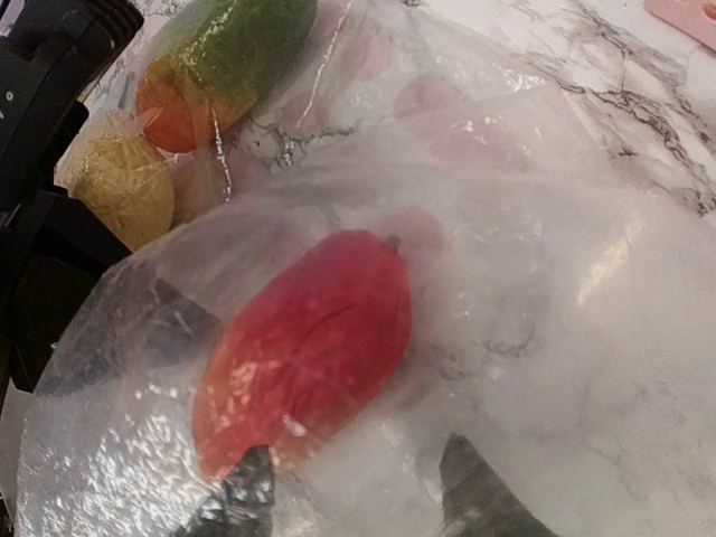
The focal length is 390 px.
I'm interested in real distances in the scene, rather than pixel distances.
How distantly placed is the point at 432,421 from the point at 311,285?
6.5 cm

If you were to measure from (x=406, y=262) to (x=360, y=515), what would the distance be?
0.105 metres

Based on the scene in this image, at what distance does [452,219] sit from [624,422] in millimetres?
96

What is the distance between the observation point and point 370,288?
12.1 cm

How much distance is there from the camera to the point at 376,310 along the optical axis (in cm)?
11.9

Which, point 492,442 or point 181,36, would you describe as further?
point 181,36

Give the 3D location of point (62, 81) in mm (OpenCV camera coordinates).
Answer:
(-51, -33, 50)

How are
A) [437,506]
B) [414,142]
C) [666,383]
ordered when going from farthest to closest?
[414,142], [437,506], [666,383]

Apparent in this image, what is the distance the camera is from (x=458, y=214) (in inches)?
5.37

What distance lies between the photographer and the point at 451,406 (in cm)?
12.7

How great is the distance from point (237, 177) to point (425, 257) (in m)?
0.106

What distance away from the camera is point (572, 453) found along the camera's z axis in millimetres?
106

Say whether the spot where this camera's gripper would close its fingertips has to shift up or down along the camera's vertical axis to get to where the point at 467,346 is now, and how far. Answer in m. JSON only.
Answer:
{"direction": "up", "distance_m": 0.023}

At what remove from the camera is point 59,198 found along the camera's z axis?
10.7cm

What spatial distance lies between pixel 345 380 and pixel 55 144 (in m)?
0.105

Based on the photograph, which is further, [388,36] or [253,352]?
[388,36]

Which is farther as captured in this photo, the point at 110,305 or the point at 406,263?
the point at 406,263

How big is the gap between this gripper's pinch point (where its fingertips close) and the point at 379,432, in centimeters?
4.7

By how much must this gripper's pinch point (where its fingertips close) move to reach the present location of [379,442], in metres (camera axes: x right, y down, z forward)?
(0.009, 0.017, 0.044)

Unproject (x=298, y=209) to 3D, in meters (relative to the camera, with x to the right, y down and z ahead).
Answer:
(-0.023, -0.024, 0.167)

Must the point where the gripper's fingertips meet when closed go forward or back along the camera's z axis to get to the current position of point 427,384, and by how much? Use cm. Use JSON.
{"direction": "forward", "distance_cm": 3.8}

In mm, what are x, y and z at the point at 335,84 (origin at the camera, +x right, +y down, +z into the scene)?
(-7, -86, 169)

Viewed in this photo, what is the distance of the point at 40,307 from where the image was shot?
0.087 meters

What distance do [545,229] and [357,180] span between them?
0.252ft

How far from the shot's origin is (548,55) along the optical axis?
12.6 cm

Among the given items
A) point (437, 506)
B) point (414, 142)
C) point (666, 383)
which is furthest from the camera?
point (414, 142)

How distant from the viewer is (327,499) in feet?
0.467
